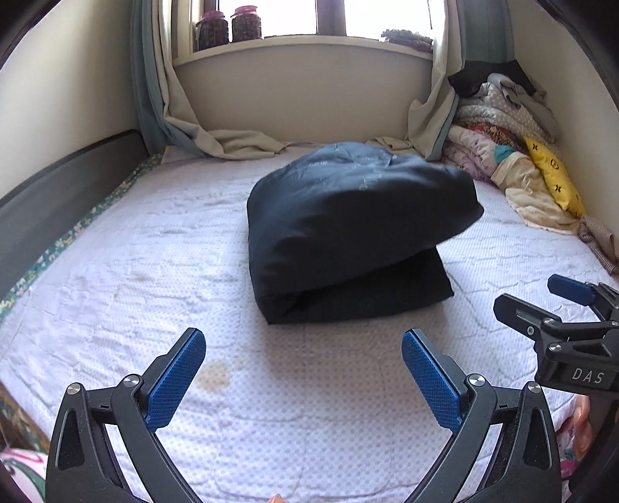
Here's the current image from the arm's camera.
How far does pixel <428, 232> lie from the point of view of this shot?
That's 19.8 centimeters.
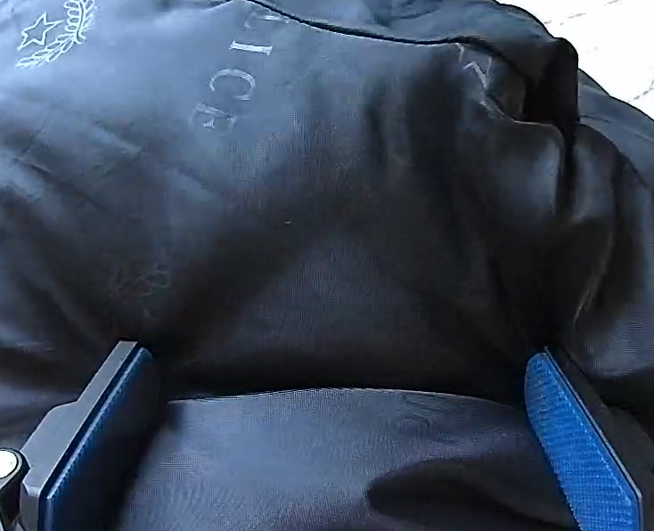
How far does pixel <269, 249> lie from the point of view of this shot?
That's 10.5 centimeters.
